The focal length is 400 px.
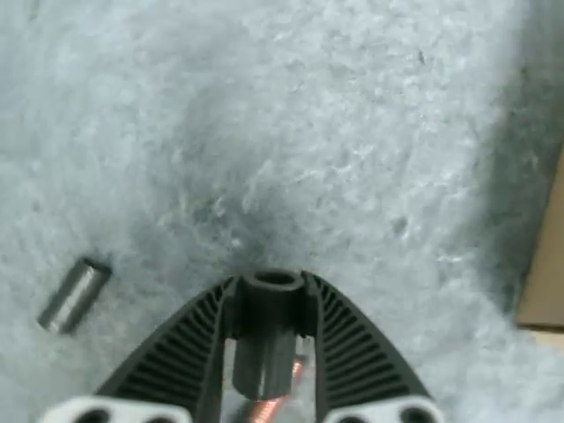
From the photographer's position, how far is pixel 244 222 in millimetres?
187

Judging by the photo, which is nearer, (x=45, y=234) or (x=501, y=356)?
(x=501, y=356)

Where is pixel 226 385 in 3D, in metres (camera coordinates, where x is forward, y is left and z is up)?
(0.169, 0.028, -0.074)

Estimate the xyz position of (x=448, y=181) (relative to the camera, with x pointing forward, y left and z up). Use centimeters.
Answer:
(17.4, -6.8, 1.3)

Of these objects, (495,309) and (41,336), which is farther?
(41,336)

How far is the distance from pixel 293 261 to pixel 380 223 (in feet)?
0.137

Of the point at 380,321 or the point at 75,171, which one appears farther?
the point at 75,171

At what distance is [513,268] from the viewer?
162mm

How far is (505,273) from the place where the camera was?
0.162 metres

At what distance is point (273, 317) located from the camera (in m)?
0.115

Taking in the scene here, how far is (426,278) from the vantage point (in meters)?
0.166

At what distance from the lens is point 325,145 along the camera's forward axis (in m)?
0.189

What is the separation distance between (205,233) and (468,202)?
11.9cm

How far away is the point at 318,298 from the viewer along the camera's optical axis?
4.49 inches

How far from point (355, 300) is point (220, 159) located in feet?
0.307

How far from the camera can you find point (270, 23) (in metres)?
0.211

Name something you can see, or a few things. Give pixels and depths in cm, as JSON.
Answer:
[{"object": "dark held sleeve", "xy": [266, 330], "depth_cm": 11.6}]

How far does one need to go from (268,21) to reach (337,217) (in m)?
0.113
